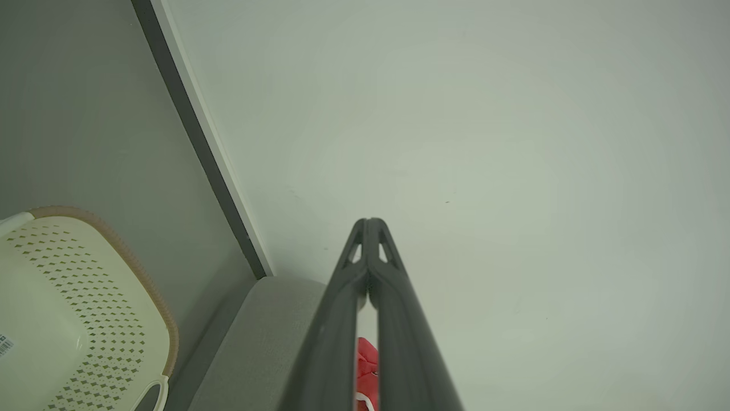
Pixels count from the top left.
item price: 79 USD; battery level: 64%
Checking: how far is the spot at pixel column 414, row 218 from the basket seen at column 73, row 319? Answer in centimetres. About 65.1 centimetres apart.
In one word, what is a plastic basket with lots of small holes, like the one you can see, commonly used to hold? Laundry
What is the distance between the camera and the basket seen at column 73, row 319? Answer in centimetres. I'd estimate 37.1 centimetres.
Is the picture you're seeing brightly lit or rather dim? It's rather dim, with a slightly greenish tint.
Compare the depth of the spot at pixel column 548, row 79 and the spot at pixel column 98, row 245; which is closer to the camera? Pretty sure it's the spot at pixel column 98, row 245.
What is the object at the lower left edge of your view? It's a cream plastic basket with small holes and a tan rim.
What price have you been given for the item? The item's price is 79 USD.
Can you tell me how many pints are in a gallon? Eight pints
